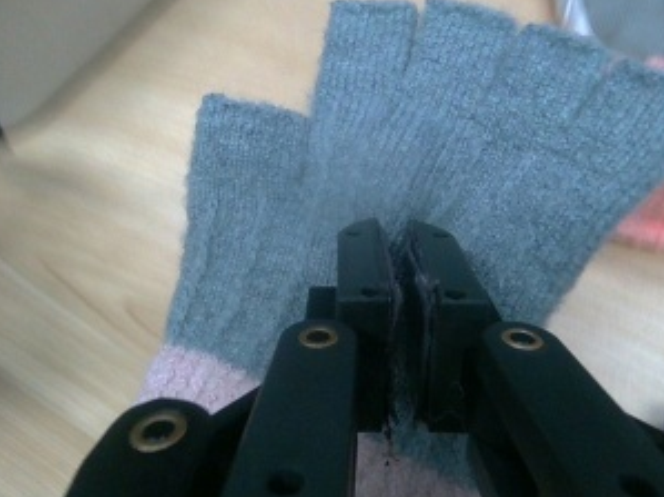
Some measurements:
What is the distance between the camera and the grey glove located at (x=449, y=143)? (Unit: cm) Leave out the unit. 11.5
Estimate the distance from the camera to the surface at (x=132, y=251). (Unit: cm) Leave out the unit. 21.2
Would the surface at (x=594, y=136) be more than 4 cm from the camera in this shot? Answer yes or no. yes
